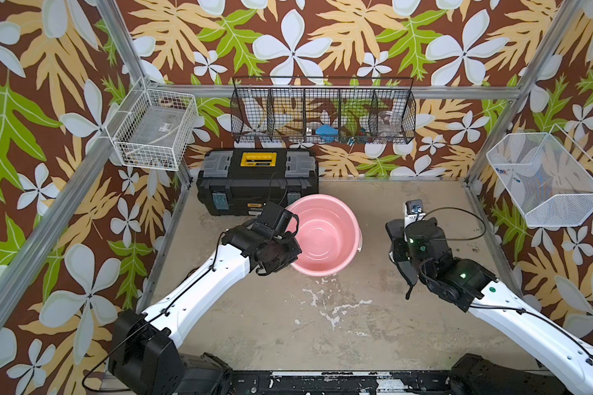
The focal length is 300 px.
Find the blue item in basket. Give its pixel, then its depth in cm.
(327, 133), 96.2 cm
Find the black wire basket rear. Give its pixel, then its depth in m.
(279, 108), 0.987 m
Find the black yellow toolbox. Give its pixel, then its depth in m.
(233, 182), 0.983 m
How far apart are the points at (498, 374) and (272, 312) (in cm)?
57.8
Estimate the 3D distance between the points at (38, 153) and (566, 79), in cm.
126.5
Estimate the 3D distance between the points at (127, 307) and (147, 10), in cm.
83.4
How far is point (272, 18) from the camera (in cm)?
79.9
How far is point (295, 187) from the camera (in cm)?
98.6
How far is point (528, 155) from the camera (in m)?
0.94
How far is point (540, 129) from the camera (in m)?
0.89
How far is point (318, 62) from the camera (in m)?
0.89
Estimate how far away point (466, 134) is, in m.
1.10
